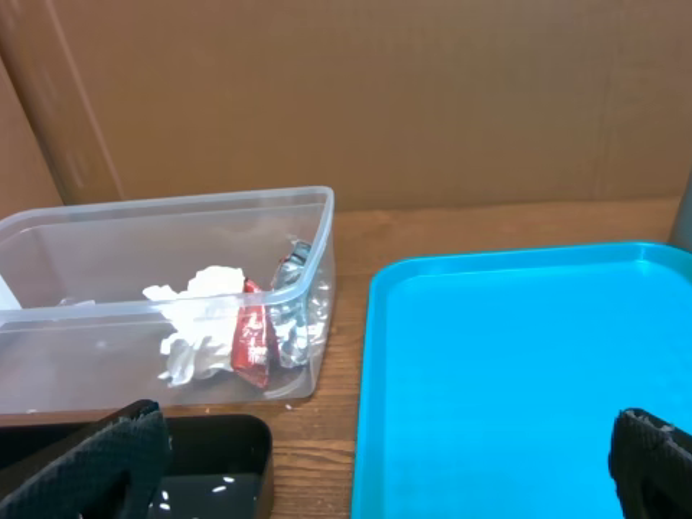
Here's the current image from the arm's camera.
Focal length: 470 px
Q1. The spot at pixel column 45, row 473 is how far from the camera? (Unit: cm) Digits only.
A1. 6.7

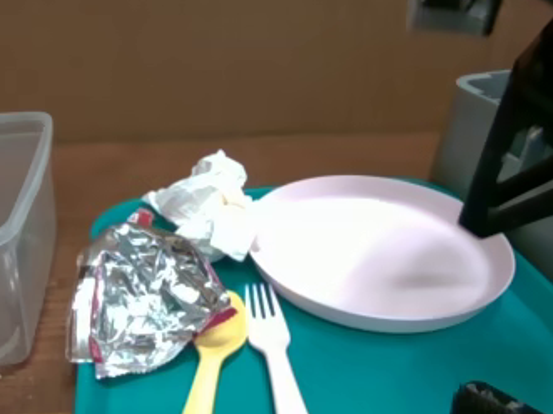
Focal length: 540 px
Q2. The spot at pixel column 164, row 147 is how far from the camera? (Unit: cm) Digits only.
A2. 58.6

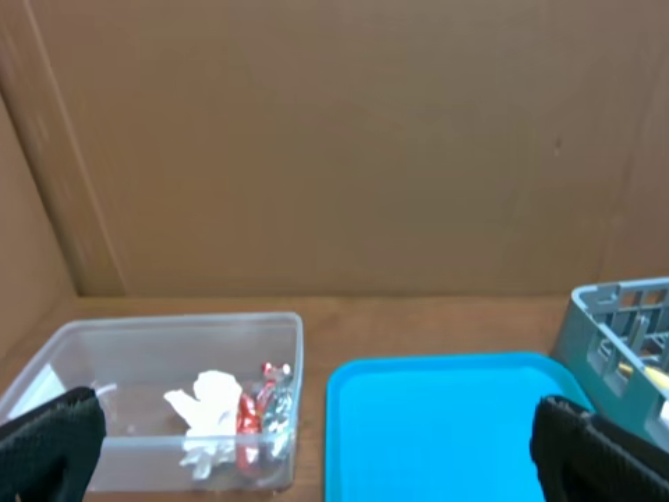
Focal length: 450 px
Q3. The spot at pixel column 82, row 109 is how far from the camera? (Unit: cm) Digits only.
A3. 63.9

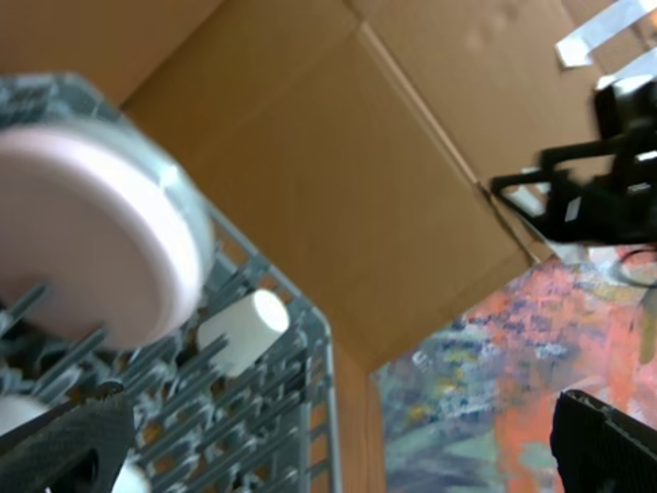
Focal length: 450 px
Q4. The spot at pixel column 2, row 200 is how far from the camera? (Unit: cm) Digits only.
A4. 29.2

